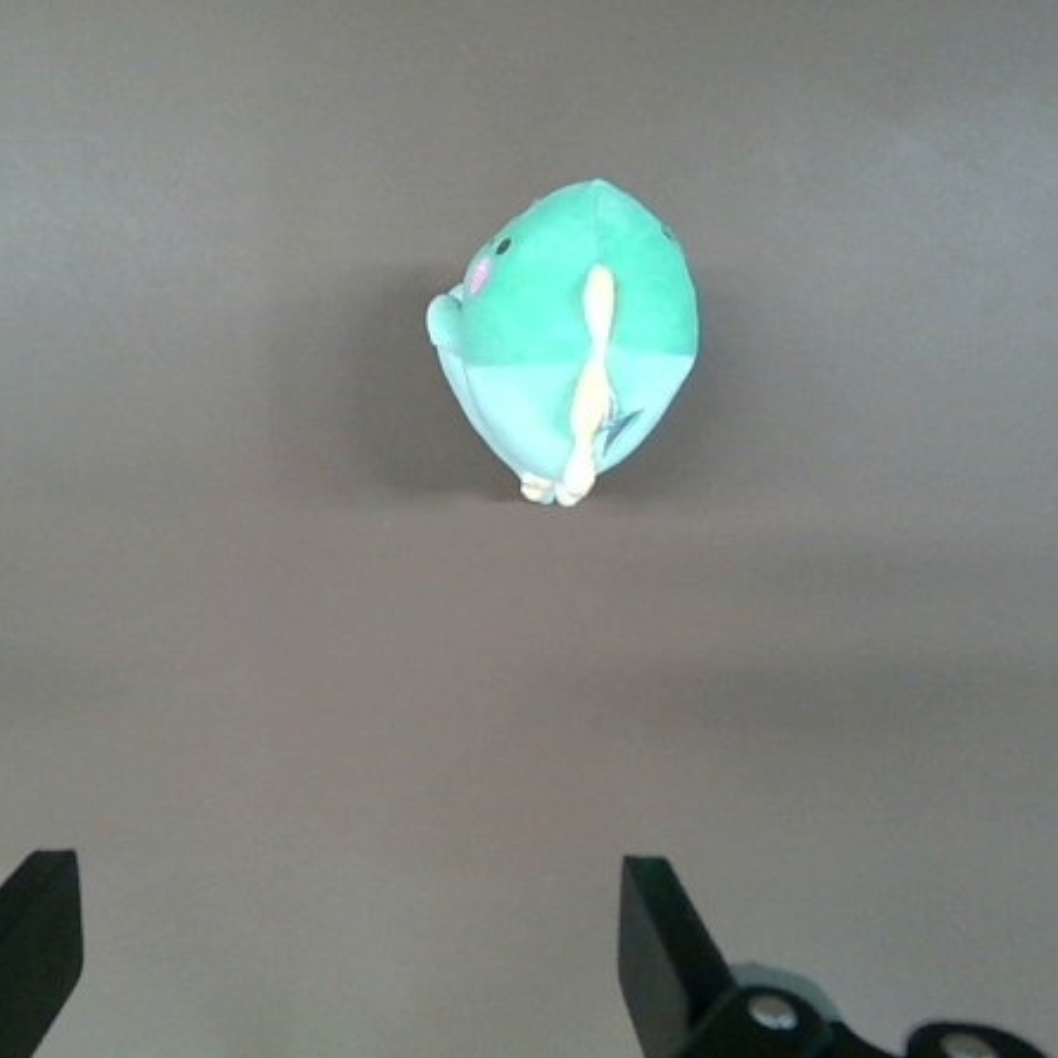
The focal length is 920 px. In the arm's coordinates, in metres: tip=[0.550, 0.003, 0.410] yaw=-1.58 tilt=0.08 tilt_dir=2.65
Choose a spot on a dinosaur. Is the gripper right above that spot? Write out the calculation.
Dinosaur: at (578, 331)
Where the gripper would land: (421, 514)
Offset right in the picture ≈ 0.069 m
Offset up in the picture ≈ 0.103 m
Picture right, in the arm's axes = (cos(yaw), sin(yaw)) = (cos(-1.58), sin(-1.58)) = (-0.009, -1.000)
Picture up, in the arm's axes = (-sin(yaw), cos(yaw)) = (1.000, -0.009)
Move = offset right · picture right + offset up · picture up = 0.069 · (-0.009, -1.000) + 0.103 · (1.000, -0.009) = (0.102, -0.070) m
New position = tip + move = (0.550, 0.003) + (0.102, -0.070) = (0.652, -0.067) m
Distance to move = √(0.102² + (-0.070)²) = 0.124 m
Lined up (within 0.02 m)? 0.124 ≥ 0.02, so no
